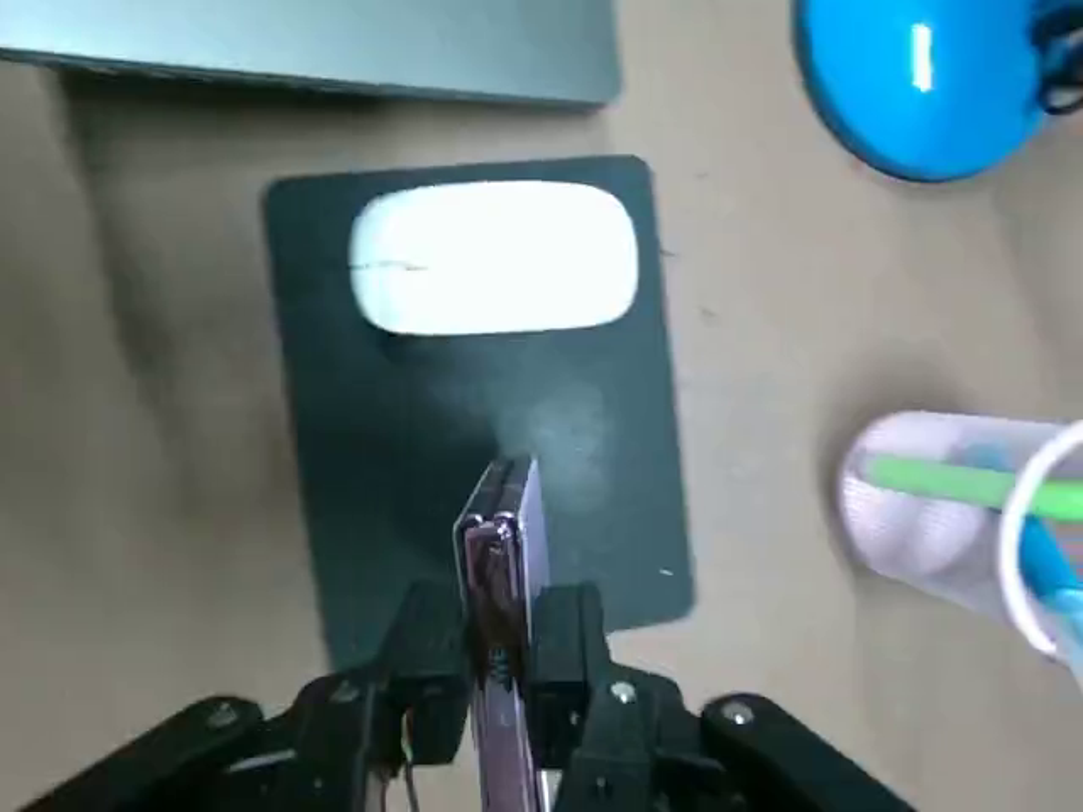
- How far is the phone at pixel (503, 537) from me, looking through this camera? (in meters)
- about 0.129 m
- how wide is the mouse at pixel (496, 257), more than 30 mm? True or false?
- true
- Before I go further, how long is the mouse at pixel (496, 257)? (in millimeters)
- about 115 mm
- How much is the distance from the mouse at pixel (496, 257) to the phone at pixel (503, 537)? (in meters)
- about 0.147 m
